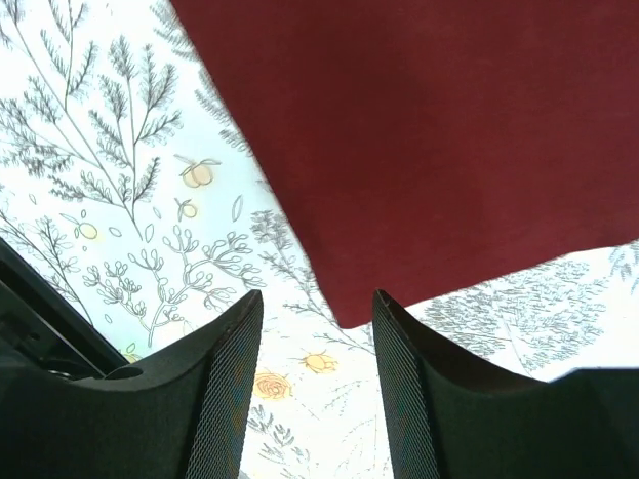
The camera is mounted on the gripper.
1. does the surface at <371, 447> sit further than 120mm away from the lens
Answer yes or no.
yes
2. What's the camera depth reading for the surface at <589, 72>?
The surface at <589, 72> sits about 147mm away.
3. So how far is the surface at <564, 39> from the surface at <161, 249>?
Roughly 192mm.
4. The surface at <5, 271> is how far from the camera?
It's 212mm away.
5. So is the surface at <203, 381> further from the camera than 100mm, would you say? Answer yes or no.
no
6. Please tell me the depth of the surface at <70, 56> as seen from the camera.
Around 155mm.
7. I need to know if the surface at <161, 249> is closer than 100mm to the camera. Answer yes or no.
no
